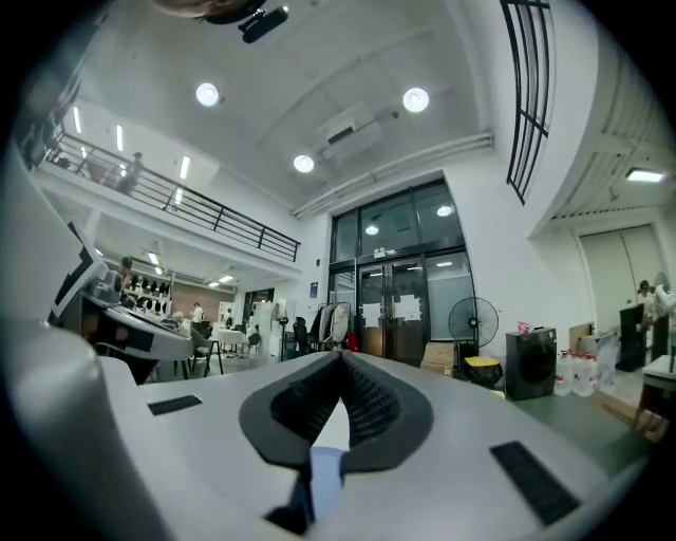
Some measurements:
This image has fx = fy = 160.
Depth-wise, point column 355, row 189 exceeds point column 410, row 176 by 88 centimetres.
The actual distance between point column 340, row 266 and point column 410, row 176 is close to 330 centimetres.
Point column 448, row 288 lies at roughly 305 centimetres from the camera.
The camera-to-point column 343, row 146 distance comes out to 364 centimetres.
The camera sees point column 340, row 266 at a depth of 490 centimetres.
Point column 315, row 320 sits 422 centimetres from the camera.
